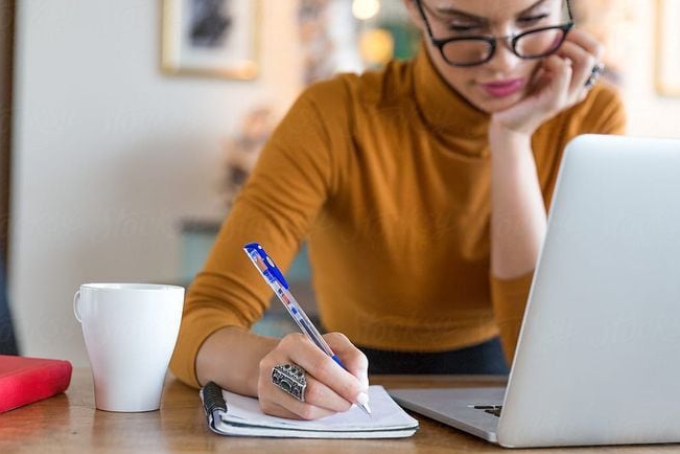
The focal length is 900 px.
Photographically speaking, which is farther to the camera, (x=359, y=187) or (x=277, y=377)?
(x=359, y=187)

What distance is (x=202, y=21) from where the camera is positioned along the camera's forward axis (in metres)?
3.09

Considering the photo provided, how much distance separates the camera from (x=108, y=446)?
658mm

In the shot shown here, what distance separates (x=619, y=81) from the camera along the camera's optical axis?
3.22m

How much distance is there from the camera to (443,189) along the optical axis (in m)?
1.35

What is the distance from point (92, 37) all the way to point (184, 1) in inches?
13.1

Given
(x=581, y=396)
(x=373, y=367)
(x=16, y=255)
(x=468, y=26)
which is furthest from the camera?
(x=16, y=255)

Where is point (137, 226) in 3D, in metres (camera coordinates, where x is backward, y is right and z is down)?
(-3.14, -0.71, 0.00)

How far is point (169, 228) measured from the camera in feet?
10.1

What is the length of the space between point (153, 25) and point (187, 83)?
0.22 metres

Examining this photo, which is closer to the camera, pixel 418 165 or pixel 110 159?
pixel 418 165

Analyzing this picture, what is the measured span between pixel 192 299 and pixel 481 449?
46 centimetres

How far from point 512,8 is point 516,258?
1.08 feet

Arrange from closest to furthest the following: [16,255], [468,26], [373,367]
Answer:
[468,26]
[373,367]
[16,255]

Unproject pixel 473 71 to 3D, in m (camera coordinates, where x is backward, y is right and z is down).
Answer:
(-1.24, 0.18, -0.21)

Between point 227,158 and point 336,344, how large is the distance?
2.37 meters

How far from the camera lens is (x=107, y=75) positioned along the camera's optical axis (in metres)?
3.02

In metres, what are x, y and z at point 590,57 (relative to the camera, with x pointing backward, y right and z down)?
(-1.26, 0.35, -0.24)

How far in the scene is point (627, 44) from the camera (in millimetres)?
3240

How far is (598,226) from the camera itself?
0.62 metres

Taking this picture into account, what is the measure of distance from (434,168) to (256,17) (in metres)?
1.93

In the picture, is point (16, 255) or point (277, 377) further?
point (16, 255)

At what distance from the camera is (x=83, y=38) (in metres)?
3.00
